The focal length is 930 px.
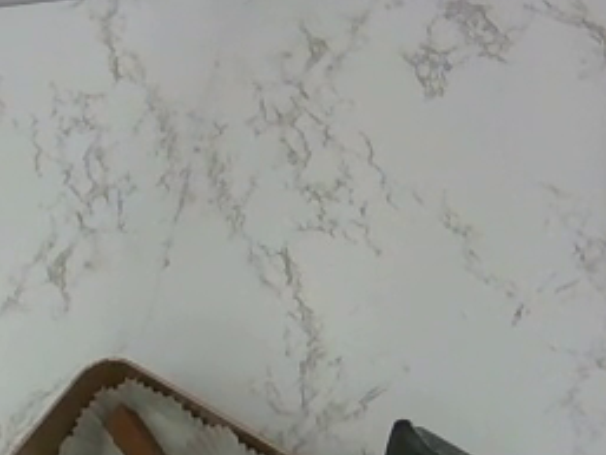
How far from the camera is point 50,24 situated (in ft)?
2.439

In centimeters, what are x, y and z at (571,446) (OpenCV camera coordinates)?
(12.5, 10.4, 45.2)

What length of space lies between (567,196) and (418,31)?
17.1 centimetres

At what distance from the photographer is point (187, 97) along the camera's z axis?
656mm

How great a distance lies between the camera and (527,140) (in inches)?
22.67

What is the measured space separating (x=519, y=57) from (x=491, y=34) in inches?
1.17

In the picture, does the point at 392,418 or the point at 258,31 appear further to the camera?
the point at 258,31

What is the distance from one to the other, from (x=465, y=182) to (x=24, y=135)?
315mm

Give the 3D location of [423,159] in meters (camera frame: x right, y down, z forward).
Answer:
(0.070, -0.040, 0.581)

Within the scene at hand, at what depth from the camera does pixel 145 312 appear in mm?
543

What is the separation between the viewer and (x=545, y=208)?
542mm

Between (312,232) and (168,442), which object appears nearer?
(168,442)

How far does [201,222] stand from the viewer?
58.0cm

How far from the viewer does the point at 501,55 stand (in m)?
0.624

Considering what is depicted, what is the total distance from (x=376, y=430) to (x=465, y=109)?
224mm

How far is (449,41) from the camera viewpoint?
2.104ft

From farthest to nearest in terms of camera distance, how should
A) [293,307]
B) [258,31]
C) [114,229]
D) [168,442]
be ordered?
[258,31], [114,229], [293,307], [168,442]

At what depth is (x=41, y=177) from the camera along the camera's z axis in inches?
24.87

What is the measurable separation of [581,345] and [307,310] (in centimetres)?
14.1

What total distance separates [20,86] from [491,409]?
0.435 meters

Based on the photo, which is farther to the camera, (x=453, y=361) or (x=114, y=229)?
(x=114, y=229)

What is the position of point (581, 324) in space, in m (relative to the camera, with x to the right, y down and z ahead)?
(0.138, 0.050, 0.492)

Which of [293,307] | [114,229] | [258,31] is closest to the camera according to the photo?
[293,307]
